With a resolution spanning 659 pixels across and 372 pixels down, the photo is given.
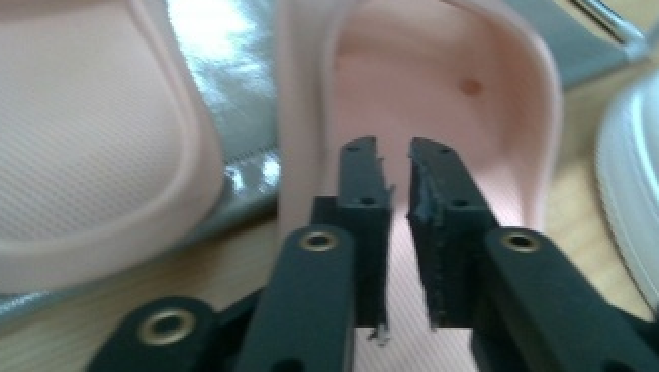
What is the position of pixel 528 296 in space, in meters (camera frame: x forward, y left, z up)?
(0.059, -0.028, -0.015)

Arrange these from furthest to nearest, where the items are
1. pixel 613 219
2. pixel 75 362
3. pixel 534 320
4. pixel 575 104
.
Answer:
1. pixel 575 104
2. pixel 613 219
3. pixel 75 362
4. pixel 534 320

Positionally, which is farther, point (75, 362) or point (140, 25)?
point (140, 25)

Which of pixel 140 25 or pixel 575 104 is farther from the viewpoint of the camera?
pixel 575 104

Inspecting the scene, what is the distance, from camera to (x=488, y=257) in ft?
0.229

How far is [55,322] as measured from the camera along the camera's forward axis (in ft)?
0.492

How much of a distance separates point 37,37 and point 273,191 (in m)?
0.108

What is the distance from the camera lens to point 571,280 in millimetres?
62

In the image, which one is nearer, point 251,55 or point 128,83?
point 128,83

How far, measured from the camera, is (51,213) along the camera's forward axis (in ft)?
0.435

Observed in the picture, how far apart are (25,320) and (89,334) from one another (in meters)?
0.021

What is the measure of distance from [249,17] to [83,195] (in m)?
0.147

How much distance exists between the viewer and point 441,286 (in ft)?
0.259

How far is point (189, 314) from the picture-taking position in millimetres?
64

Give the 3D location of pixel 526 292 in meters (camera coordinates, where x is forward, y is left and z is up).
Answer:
(0.060, -0.028, -0.015)

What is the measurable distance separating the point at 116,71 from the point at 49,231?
69mm

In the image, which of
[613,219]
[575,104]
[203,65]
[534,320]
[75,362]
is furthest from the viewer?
[575,104]

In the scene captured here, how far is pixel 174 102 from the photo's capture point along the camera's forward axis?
16.4 cm

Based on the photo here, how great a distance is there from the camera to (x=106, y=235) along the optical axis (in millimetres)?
132

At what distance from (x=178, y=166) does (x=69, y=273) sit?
4.3 centimetres

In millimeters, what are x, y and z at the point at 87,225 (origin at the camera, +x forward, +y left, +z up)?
(132, 69, -11)

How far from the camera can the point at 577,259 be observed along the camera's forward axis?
184mm

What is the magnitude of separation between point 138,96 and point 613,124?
209 mm
